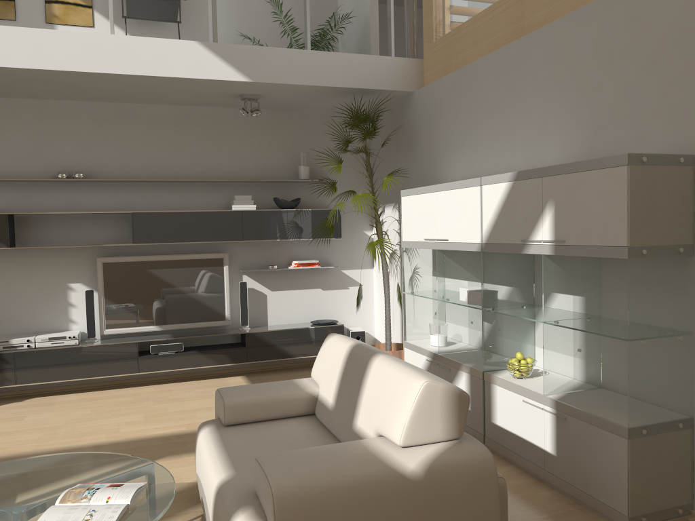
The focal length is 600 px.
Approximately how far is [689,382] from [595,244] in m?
0.79

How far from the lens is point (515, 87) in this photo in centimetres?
411

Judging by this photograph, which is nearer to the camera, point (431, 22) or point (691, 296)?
point (691, 296)

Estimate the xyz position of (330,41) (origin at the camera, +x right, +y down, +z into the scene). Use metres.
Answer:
(-0.20, -2.69, 7.37)

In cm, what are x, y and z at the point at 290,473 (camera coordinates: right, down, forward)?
(-20, 77, 217)

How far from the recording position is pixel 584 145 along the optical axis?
3517mm

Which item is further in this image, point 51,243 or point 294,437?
point 51,243

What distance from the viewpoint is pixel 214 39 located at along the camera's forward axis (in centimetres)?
497

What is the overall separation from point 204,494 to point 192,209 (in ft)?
12.3

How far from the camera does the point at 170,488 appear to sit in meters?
2.54

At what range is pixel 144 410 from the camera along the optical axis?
4.96m

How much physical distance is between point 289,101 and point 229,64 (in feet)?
3.17

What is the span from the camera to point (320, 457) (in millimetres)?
2300

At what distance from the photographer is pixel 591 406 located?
312 centimetres

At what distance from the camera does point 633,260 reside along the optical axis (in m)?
2.73

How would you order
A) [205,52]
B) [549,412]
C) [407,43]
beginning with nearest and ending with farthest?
1. [549,412]
2. [205,52]
3. [407,43]

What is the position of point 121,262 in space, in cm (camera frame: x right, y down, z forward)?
(-214, 2, 570)

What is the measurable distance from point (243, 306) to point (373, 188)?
5.86 ft

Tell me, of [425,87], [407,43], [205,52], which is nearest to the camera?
[205,52]

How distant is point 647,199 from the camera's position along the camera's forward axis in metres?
2.74

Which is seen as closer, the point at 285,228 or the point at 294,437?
the point at 294,437

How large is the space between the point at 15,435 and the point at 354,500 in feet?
11.0

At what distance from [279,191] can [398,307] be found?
5.63 feet
